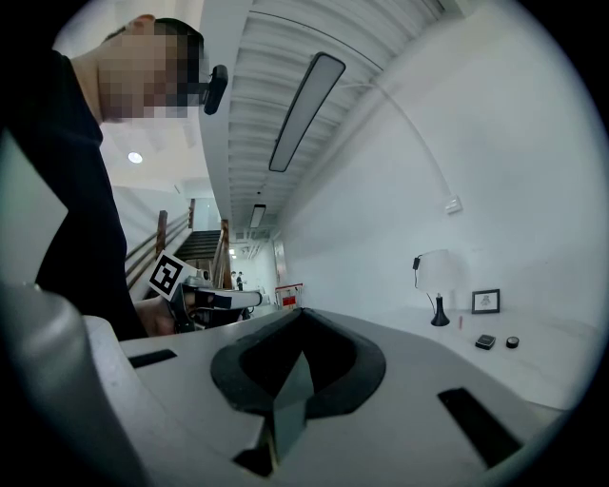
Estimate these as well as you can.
Input: What's the camera depth reading for point x=369, y=277?
[a] 1.15 meters
[b] 2.17 meters
Output: a
Input: Estimate the camera's range to point x=245, y=183.
[a] 2.21 meters
[b] 3.61 meters
Output: a
Input: Which is the more distant of point x=260, y=141 and point x=309, y=243?
[a] point x=260, y=141
[b] point x=309, y=243
Output: b
Input: Depth to point x=378, y=233, please.
[a] 1.06 meters
[b] 0.71 meters
Output: a
Input: At what distance from the camera does point x=329, y=155 appear?
[a] 0.53 meters
[b] 1.56 meters
[c] 1.09 meters
[d] 0.76 meters
Output: b
Input: Give the depth of point x=316, y=243 relative to the camera.
[a] 1.99 meters
[b] 1.09 meters
Output: a
